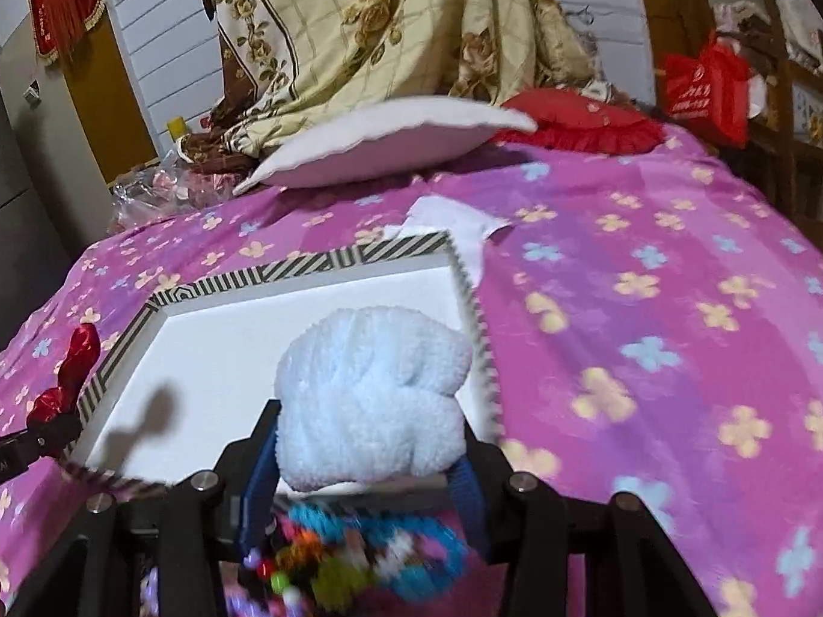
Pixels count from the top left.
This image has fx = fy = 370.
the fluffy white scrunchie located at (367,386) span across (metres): 0.05
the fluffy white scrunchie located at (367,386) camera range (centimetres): 10
